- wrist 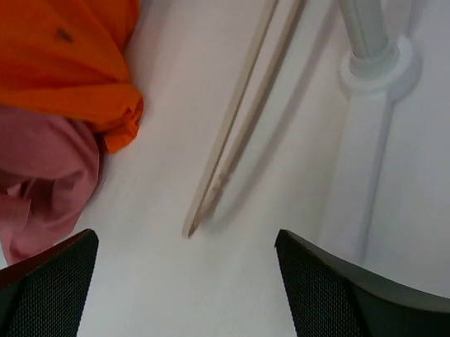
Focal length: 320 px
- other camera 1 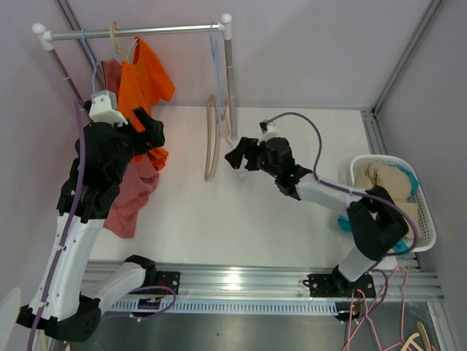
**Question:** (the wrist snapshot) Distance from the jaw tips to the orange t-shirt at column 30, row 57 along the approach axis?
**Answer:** approximately 24.6 cm

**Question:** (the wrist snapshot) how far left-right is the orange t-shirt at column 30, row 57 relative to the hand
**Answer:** 16.6 cm left

